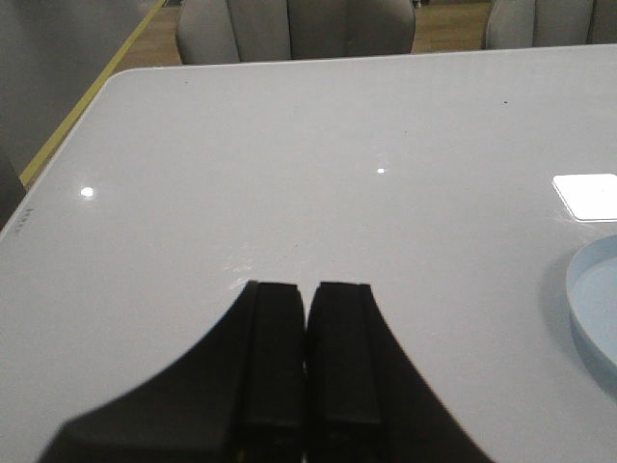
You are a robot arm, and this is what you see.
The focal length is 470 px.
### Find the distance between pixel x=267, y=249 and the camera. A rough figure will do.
roughly 49 cm

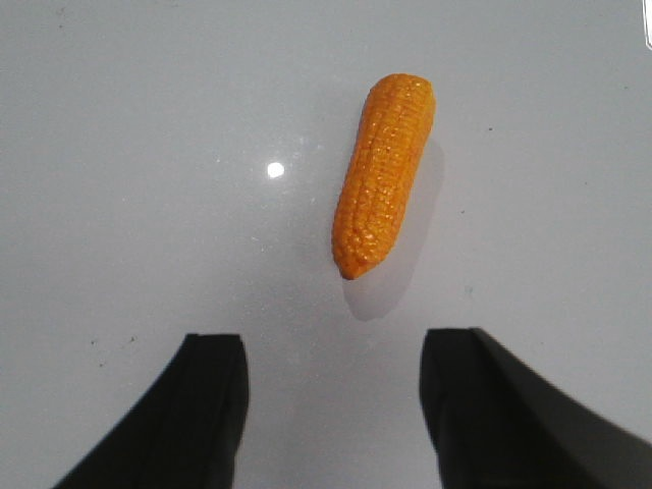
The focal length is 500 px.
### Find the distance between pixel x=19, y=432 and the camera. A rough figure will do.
roughly 28 cm

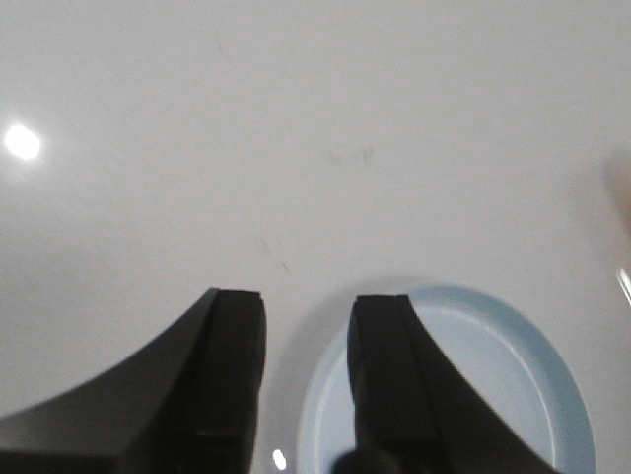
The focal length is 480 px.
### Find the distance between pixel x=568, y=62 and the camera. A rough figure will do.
roughly 38 cm

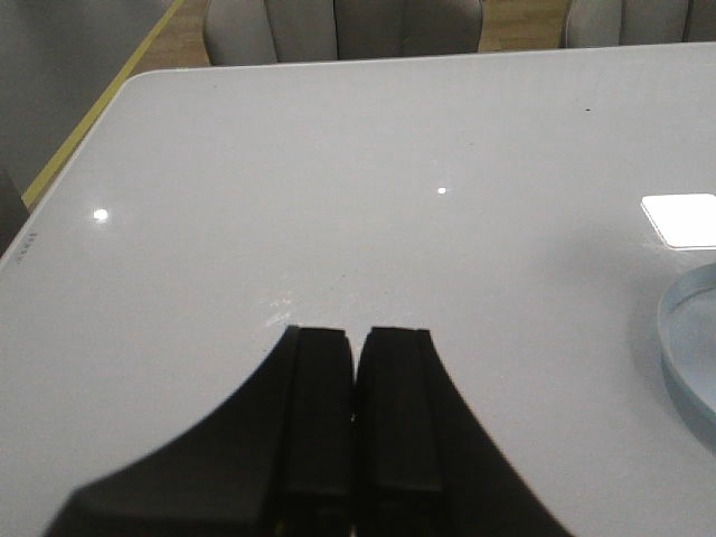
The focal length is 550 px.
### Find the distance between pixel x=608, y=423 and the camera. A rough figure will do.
roughly 37 cm

